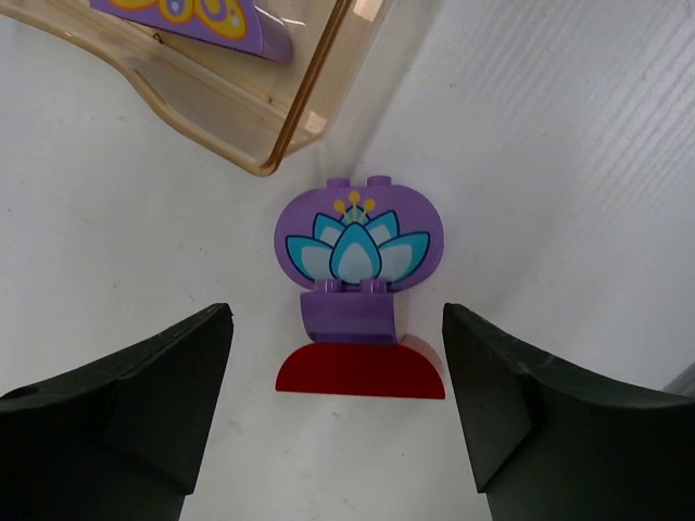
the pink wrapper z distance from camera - pink wrapper not visible
front-most of the surface at [382, 415], the red half-round lego - the red half-round lego
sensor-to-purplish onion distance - can't see any purplish onion
